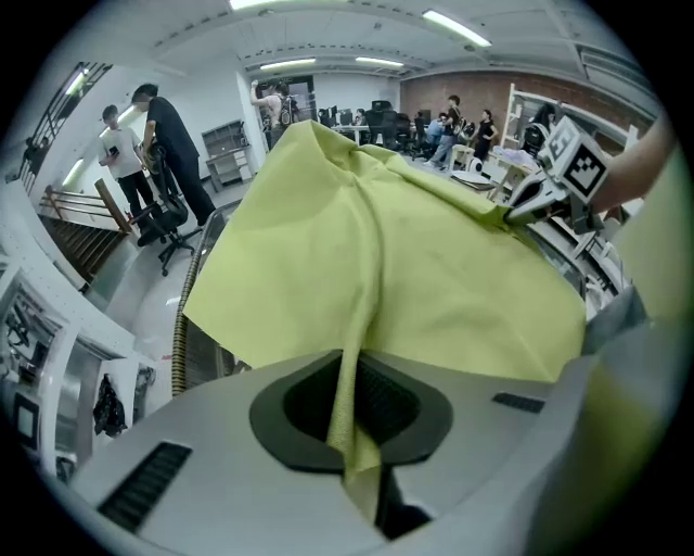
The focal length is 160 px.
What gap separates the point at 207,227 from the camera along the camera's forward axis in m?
0.287

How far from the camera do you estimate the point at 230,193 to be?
2.487 m

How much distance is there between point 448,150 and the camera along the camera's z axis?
2688 millimetres

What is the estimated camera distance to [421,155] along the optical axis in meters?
3.392

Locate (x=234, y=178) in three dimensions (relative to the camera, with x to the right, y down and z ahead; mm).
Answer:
(-2356, -2030, 2836)

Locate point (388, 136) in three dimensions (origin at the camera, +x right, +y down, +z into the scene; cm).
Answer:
(68.2, -209.5, 202.5)

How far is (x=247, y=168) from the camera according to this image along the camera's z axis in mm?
2611

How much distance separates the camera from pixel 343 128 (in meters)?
2.628

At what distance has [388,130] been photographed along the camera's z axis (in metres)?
1.958

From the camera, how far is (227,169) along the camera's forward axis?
2635mm

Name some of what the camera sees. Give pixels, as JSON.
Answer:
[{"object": "tablecloth", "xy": [364, 273]}]
